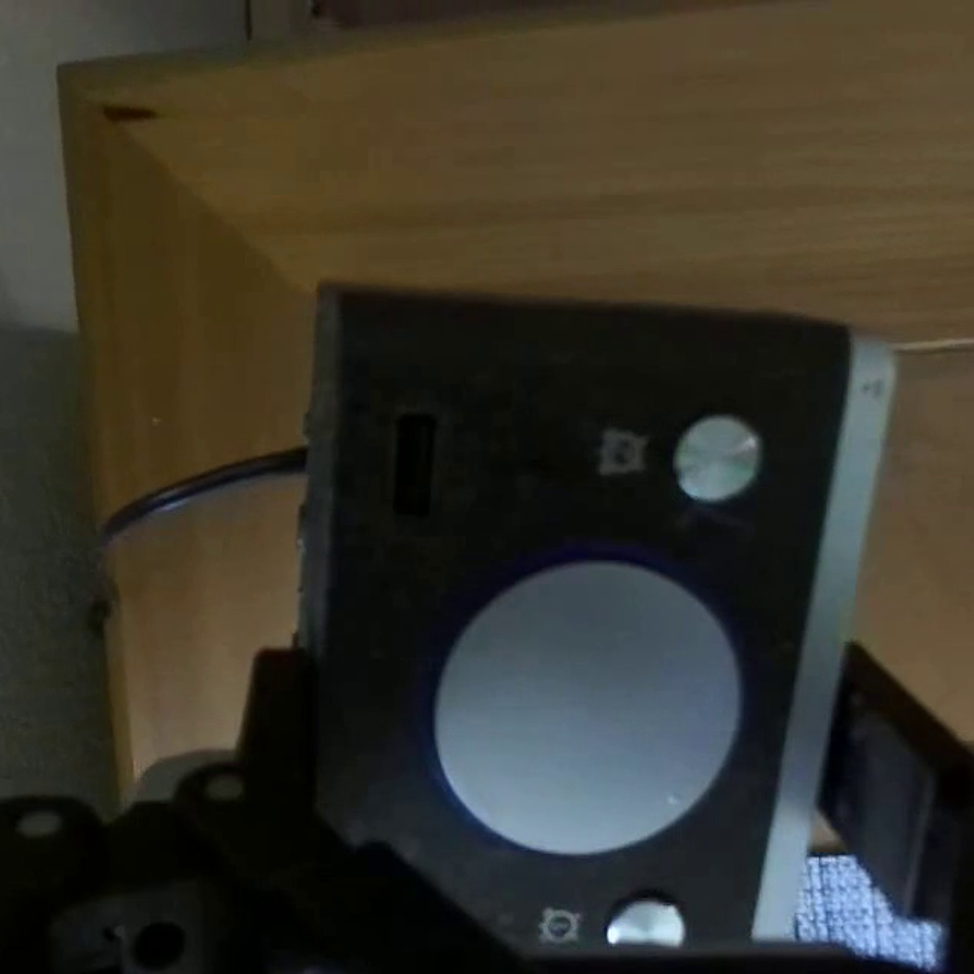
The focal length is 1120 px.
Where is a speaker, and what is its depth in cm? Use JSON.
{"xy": [586, 702], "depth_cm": 14.5}
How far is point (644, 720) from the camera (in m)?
0.145
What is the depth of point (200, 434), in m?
0.287
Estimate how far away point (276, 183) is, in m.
0.275
